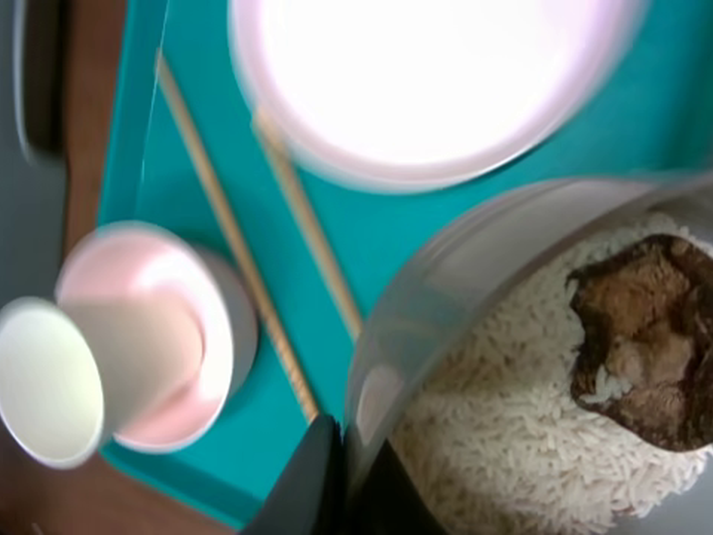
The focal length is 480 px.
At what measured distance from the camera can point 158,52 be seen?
0.27 m

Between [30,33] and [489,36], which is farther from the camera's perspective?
[30,33]

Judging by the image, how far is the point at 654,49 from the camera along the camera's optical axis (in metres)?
0.20

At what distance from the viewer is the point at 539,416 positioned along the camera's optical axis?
0.378 feet

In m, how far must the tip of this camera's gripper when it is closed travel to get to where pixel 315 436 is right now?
0.01

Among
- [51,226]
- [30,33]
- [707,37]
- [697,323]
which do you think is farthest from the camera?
[51,226]

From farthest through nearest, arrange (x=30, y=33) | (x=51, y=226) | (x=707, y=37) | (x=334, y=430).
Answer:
(x=51, y=226), (x=30, y=33), (x=707, y=37), (x=334, y=430)

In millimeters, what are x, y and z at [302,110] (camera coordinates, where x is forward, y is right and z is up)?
(235, -27, 77)

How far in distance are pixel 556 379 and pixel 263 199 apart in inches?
7.37

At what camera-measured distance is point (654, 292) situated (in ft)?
0.36

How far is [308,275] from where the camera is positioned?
0.26 metres

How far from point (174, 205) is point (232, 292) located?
0.240 feet

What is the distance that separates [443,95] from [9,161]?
254 millimetres

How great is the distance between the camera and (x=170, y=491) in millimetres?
282

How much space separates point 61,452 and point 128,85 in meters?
0.20

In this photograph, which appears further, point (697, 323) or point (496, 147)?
point (496, 147)

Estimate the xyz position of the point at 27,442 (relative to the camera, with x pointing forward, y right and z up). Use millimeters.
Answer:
(210, -147, -78)

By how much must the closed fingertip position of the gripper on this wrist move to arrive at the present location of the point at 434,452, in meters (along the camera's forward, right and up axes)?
(0.018, 0.021, -0.009)

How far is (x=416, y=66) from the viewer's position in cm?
22.5

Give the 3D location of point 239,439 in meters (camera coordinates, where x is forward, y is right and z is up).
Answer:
(0.282, -0.069, -0.101)

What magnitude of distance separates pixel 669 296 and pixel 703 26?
0.502 feet

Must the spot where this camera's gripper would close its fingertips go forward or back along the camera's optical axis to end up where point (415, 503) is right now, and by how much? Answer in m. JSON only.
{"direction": "back", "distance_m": 0.033}

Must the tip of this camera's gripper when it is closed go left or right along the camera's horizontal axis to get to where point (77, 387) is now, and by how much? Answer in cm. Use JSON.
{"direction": "left", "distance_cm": 12.1}

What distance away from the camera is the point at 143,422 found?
251 millimetres

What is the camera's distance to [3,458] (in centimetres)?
34.5

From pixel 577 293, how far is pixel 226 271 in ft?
0.63

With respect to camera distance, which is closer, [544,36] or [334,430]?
[334,430]
